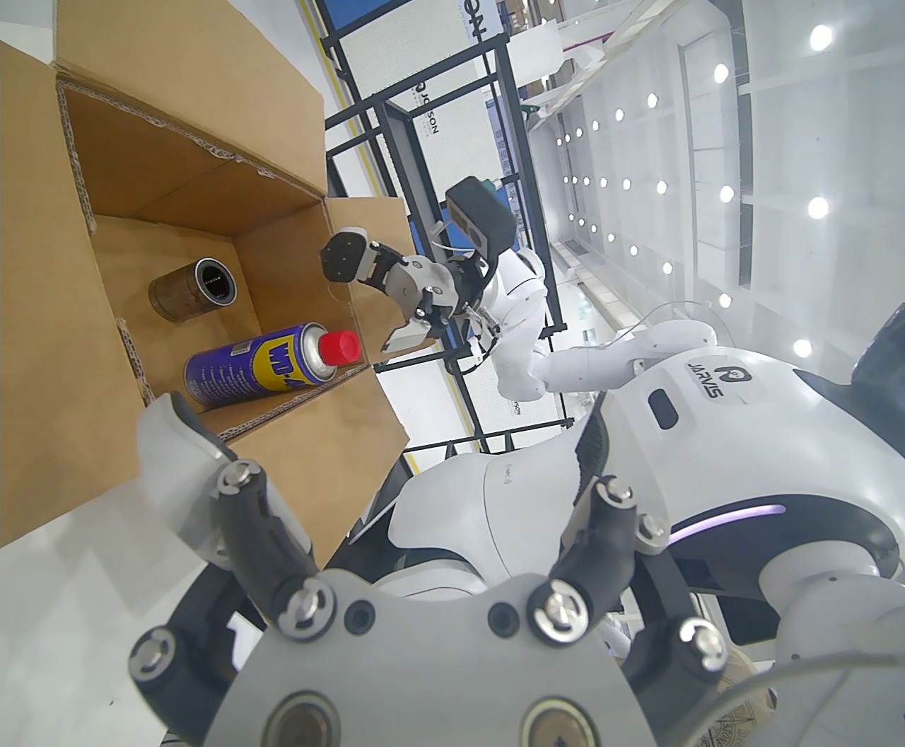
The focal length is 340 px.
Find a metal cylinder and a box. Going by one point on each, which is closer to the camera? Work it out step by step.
Metal cylinder: pixel (202, 286), depth: about 32.8 cm
Box: pixel (167, 141), depth: about 24.8 cm
Depths: 24.8 < 32.8
Closer: box
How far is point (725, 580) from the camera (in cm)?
32.9
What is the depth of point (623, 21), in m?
3.545
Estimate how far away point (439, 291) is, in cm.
33.9
